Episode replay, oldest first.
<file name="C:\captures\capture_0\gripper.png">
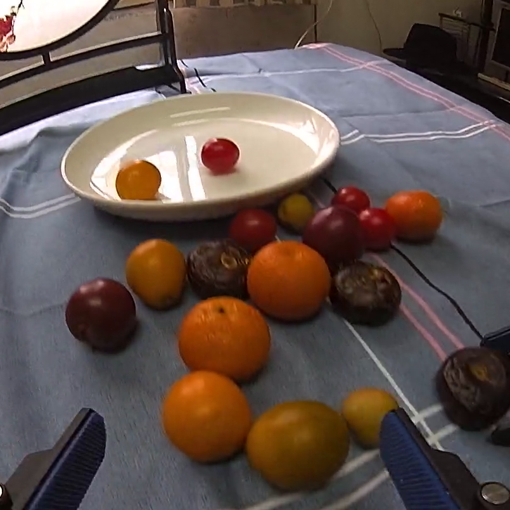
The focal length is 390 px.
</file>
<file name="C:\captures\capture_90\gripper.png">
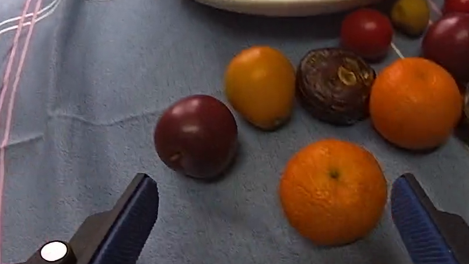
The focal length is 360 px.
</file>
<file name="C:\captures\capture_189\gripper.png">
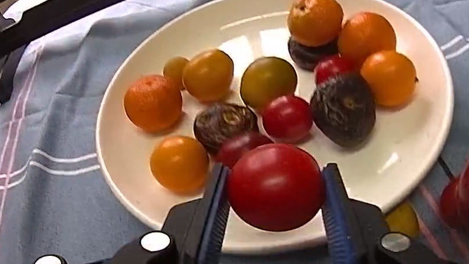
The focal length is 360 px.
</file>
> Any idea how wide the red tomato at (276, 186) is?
roughly 2.9 cm
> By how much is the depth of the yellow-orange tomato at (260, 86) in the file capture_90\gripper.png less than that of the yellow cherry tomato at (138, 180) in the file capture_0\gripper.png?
11.2 cm
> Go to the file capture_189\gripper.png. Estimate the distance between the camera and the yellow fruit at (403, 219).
roughly 16.7 cm
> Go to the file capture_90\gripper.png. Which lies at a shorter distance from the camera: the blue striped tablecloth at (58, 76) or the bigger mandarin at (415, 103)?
the bigger mandarin
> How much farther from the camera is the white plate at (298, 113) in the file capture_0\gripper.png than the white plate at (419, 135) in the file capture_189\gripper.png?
16.2 cm
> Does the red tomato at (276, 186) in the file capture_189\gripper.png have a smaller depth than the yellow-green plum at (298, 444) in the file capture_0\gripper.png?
yes
